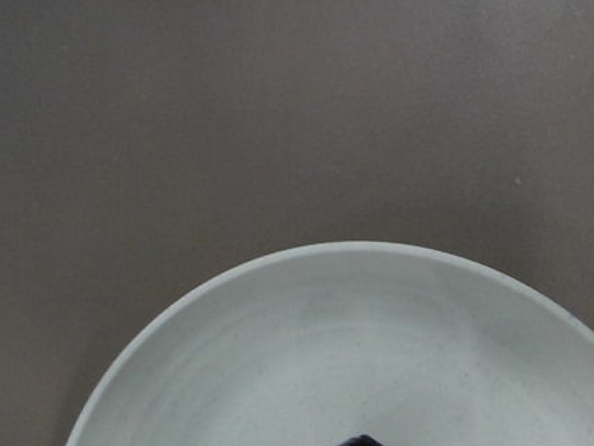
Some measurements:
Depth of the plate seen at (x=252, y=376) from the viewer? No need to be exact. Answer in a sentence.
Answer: The distance between the lens and the plate seen at (x=252, y=376) is 9 in.
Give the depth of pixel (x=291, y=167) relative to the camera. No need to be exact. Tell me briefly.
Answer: The range from the camera to pixel (x=291, y=167) is 9 in.
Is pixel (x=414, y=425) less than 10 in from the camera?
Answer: yes
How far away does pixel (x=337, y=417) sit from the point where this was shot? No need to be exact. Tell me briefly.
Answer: In camera coordinates, pixel (x=337, y=417) has a depth of 9 in.
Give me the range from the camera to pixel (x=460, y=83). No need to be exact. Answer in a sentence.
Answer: The distance from the camera to pixel (x=460, y=83) comes out to 9 in.
